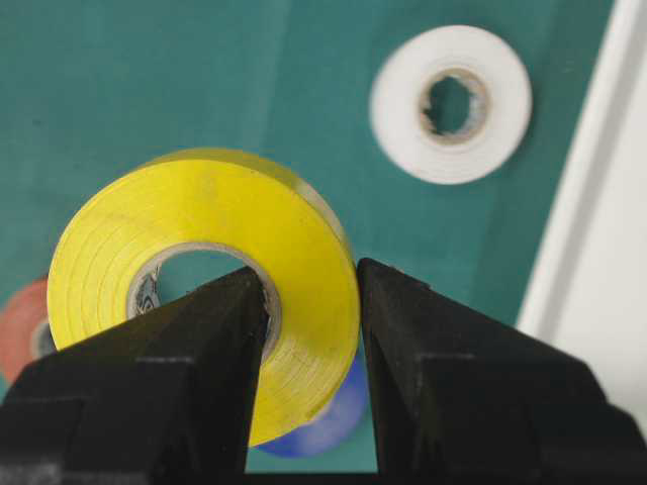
| the white roll at column 468, row 55_width | 7.7 centimetres. |
| range the yellow roll at column 235, row 202 to the white roll at column 468, row 55 | 21.4 centimetres. |
